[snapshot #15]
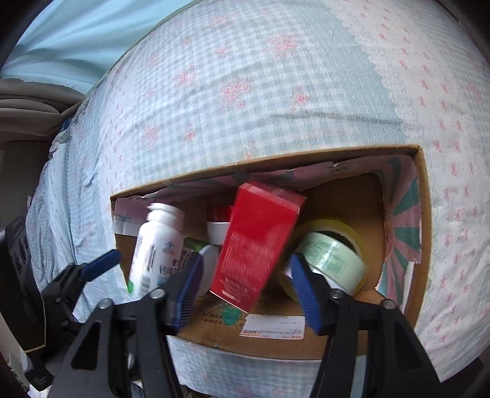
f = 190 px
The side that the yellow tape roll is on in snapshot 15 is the right.
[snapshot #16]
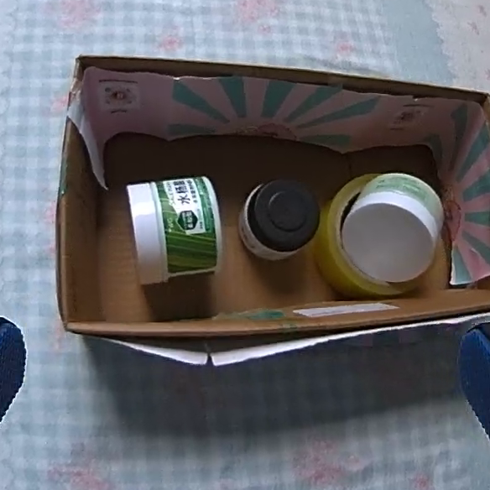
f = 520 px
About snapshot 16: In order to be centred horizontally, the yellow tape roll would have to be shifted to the left.
